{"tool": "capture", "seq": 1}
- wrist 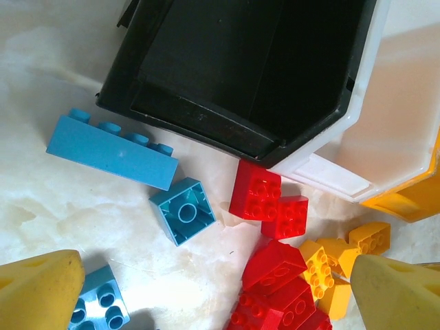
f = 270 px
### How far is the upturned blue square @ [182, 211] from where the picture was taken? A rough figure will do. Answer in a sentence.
It's roughly 176 millimeters from the lens.

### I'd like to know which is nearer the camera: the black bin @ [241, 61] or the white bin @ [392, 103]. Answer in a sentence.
The black bin is closest.

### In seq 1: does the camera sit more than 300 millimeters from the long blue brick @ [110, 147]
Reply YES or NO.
NO

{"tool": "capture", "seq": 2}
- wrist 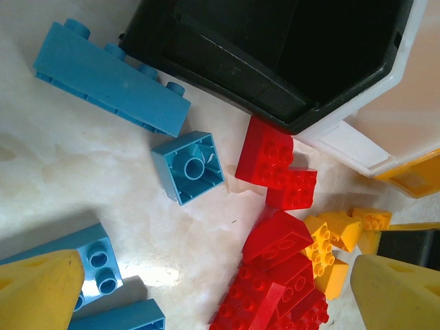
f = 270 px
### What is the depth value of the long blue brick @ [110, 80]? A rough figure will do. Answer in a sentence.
The long blue brick @ [110, 80] sits about 111 millimeters away.

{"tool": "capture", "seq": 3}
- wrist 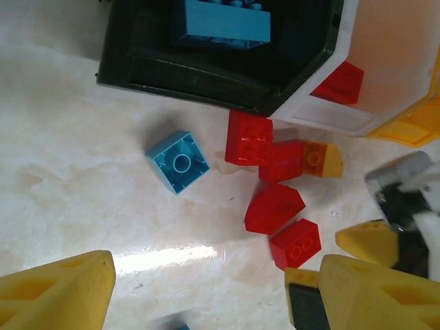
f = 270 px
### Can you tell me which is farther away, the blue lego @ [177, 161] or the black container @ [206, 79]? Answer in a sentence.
The blue lego is more distant.

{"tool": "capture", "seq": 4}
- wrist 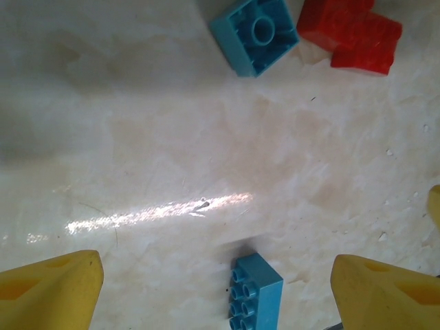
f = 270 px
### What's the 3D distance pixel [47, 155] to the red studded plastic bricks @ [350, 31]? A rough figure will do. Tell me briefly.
Straight line: 176 millimeters.

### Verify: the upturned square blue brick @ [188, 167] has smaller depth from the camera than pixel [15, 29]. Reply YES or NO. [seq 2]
NO

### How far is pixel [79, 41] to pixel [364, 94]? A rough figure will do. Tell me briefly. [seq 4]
Straight line: 194 millimeters.

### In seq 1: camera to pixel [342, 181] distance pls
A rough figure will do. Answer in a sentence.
The camera is 226 millimeters from pixel [342, 181].

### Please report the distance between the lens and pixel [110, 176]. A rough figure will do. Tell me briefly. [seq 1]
Close to 167 millimeters.

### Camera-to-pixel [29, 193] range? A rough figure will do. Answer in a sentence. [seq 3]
It's roughly 161 millimeters from the lens.

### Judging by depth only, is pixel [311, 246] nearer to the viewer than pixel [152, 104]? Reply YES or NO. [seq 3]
NO

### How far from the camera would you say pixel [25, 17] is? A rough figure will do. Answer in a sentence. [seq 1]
Its depth is about 137 millimeters.

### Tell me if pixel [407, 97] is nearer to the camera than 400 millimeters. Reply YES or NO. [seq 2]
YES

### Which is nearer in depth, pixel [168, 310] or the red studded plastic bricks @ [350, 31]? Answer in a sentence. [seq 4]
The red studded plastic bricks @ [350, 31] are the nearer one.

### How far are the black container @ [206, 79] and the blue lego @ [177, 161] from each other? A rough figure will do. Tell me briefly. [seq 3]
roughly 59 millimeters

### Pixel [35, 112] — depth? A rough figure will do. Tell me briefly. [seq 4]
Close to 119 millimeters.

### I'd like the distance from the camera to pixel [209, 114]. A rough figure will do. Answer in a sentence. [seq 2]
It's 177 millimeters away.

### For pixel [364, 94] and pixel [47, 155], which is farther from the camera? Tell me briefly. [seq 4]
Farther: pixel [364, 94]

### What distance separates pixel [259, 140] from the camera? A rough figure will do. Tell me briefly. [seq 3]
Depth: 217 millimeters.

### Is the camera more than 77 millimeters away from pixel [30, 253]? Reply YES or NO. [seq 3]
YES

